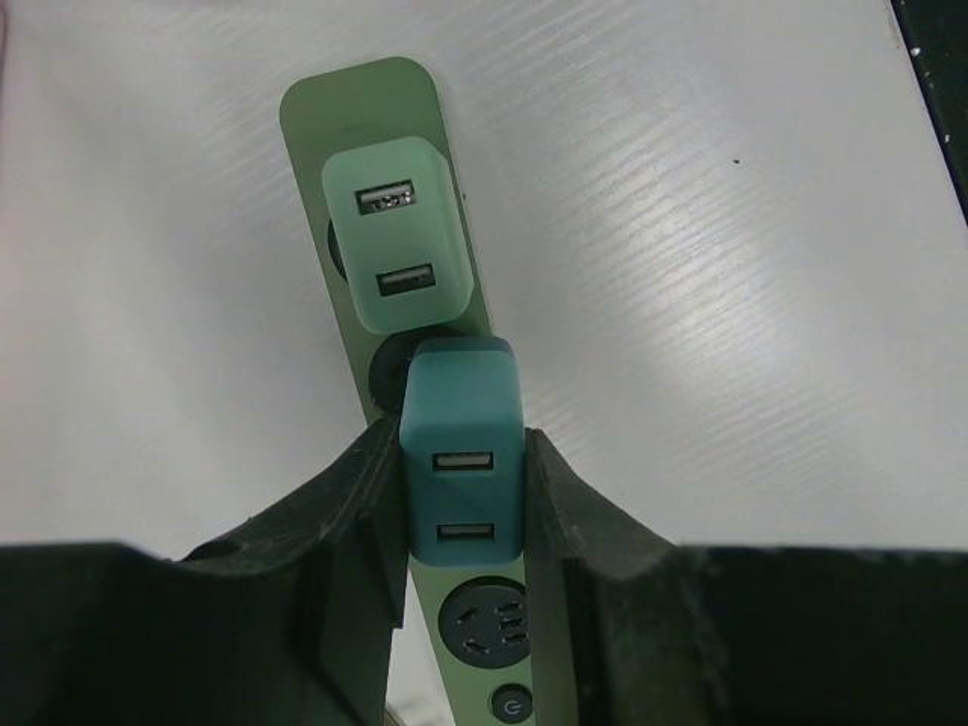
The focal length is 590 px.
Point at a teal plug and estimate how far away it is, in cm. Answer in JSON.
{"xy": [390, 197], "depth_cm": 12.5}
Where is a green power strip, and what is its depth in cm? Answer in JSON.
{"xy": [378, 102], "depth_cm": 16.4}
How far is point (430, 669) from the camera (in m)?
0.246
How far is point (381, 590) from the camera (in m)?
0.097
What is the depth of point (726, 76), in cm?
19.0
